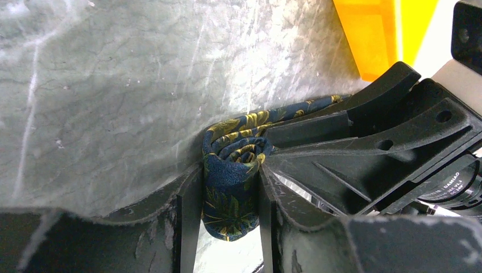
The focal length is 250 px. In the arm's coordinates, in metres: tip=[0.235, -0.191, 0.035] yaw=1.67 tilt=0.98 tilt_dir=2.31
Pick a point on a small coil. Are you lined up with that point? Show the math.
Small coil: at (230, 194)
Spot straight below the gripper: (220, 162)
Gap right in the picture ≈ -0.016 m (as if seen from straight overhead; perspective puts the point's pixel right of the landing spot)
Gap up in the picture ≈ -0.005 m
Picture right, in the arm's axes = (cos(yaw), sin(yaw)) = (cos(1.67), sin(1.67)) = (-0.099, 0.995)
Picture up, in the arm's axes = (-sin(yaw), cos(yaw)) = (-0.995, -0.099)
Move = gap right × picture right + gap up × picture up = -0.016 × (-0.099, 0.995) + (-0.005) × (-0.995, -0.099) = (0.007, -0.015) m
Target = tip + move = (0.235, -0.191) + (0.007, -0.015) = (0.242, -0.206) m
Distance to move = √(0.007² + (-0.015)²) = 0.017 m
Lined up (within 0.02 m)? 0.017 < 0.02, so yes
